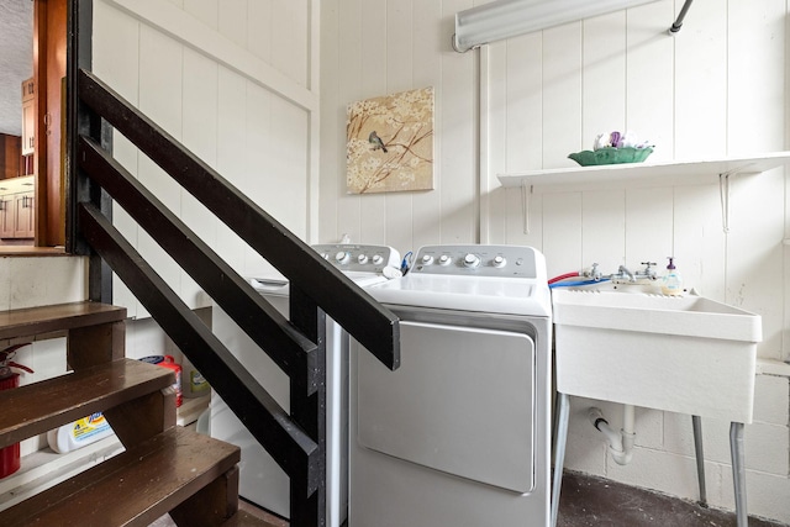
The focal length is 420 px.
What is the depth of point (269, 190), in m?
2.117
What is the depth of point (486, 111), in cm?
196.9
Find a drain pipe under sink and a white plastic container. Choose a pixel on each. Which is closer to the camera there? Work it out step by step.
Drain pipe under sink: at (615, 437), depth ≈ 158.1 cm
White plastic container: at (79, 433), depth ≈ 142.8 cm
Comparison: 142.8 < 158.1
Closer: white plastic container
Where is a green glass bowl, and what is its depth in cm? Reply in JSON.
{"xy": [611, 156], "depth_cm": 158.2}
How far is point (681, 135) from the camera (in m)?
1.660
